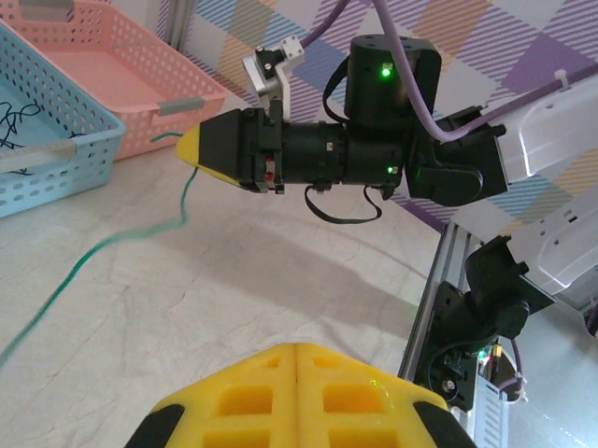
Prompt: Estimate, in the real 3D scene, the distance from the surface at (533, 15) to the surface at (56, 425).
Response: 76.5cm

Prompt: checking depth order, the surface at (533, 15) or the surface at (84, 408) nearer the camera?
Response: the surface at (84, 408)

Prompt: Report the depth value at the surface at (56, 425).
Response: 25.8cm

Prompt: Estimate the camera's range to the surface at (511, 34).
Response: 57.4cm

Prompt: how far apart the surface at (275, 105) and the surface at (511, 34)
Response: 49.9cm

Prompt: Find the depth of the surface at (153, 200).
Response: 45.2cm

Prompt: Estimate how far from the lens the surface at (247, 396) is.
Response: 7.2cm

